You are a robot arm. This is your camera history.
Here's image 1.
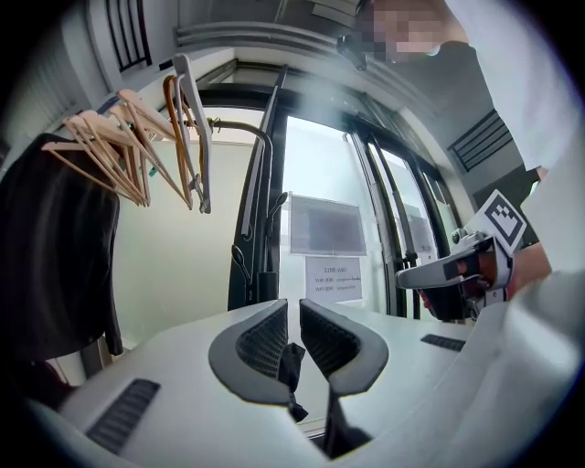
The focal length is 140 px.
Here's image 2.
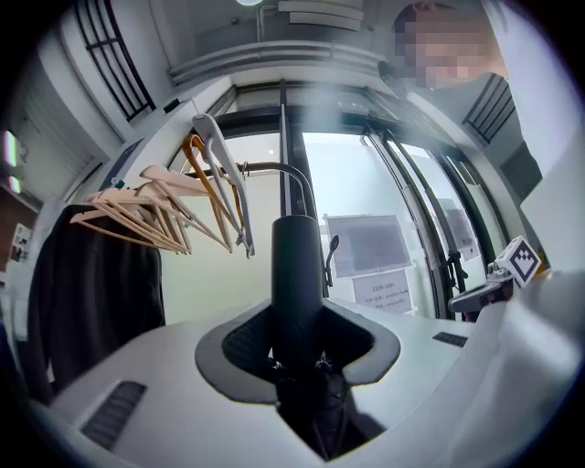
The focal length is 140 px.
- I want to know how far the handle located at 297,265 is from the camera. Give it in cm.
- 9.1cm
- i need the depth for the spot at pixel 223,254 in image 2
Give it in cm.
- 62.7cm
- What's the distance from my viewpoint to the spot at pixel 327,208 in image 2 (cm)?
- 70.1cm
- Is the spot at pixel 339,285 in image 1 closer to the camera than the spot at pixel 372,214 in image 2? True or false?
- True
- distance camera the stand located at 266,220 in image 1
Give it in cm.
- 27.6cm
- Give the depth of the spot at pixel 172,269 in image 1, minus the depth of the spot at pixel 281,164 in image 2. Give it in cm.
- 7.3cm
